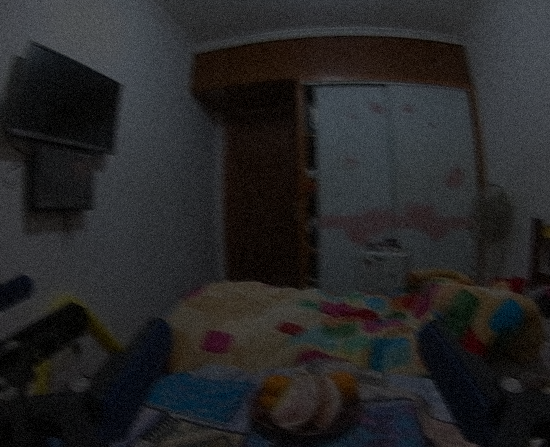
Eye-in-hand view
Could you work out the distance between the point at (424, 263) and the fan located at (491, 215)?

0.72 m

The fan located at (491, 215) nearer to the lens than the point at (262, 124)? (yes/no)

yes

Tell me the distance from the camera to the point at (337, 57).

2.21 m

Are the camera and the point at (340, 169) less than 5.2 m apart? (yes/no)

yes

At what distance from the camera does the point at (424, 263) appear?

2.12 m

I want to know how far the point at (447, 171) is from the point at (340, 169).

0.90 m

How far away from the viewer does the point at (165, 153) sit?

2.18 m

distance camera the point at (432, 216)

2.11 m

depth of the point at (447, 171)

2.07 m

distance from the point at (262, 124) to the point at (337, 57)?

1.12 m

